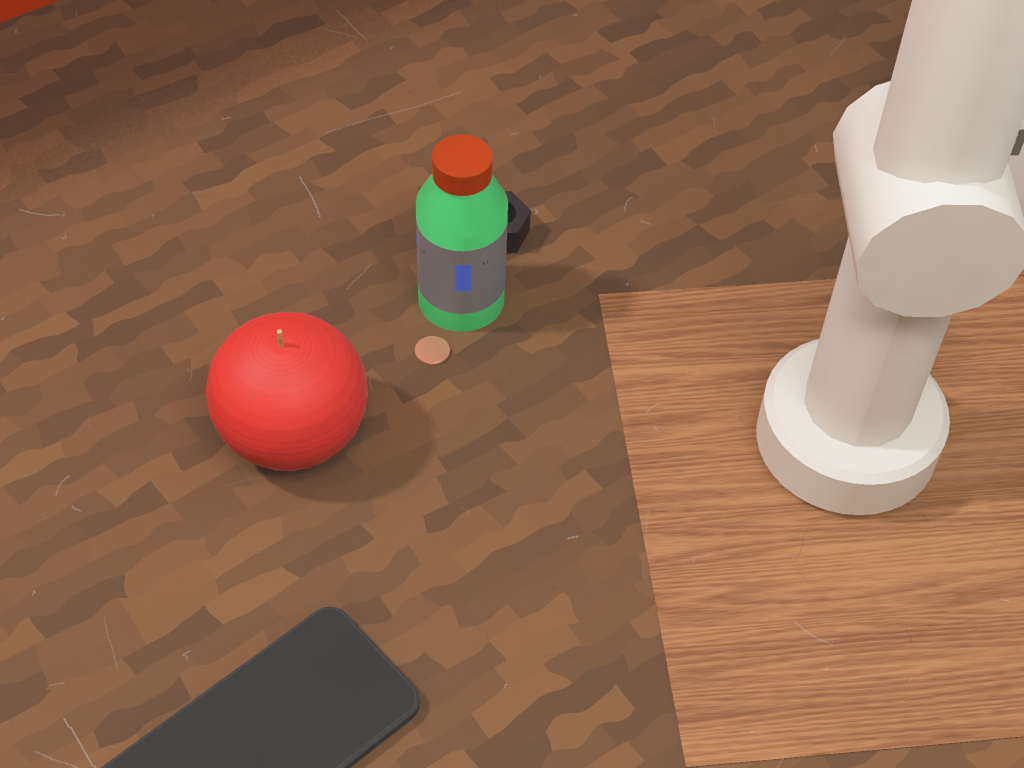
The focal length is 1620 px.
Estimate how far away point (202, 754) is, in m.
0.710
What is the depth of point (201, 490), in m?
0.804
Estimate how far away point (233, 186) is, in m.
0.931
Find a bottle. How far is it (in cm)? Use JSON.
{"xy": [461, 237], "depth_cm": 81.1}
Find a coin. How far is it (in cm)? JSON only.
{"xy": [432, 350], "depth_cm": 85.9}
